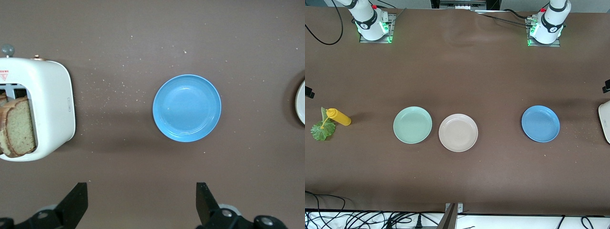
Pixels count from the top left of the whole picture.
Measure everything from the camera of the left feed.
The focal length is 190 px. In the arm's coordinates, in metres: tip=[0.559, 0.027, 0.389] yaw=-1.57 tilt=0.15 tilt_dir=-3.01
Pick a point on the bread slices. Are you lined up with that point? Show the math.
Bread slices: pixel (19, 131)
Spot straight below the gripper: (147, 106)
Offset right in the picture ≈ -0.247 m
Offset up in the picture ≈ -0.007 m
Picture right, in the arm's axes = (cos(yaw), sin(yaw)) = (cos(-1.57), sin(-1.57)) = (0.001, -1.000)
Picture up, in the arm's axes = (-sin(yaw), cos(yaw)) = (1.000, 0.001)
Move = offset right · picture right + offset up · picture up = -0.247 · (0.001, -1.000) + (-0.007) · (1.000, 0.001) = (-0.007, 0.247) m
Goal = tip + move = (0.559, 0.027) + (-0.007, 0.247) = (0.552, 0.274) m
Distance to move = √((-0.007)² + 0.247²) = 0.247 m
Lined up (within 0.02 m)? 0.247 ≥ 0.02, so no
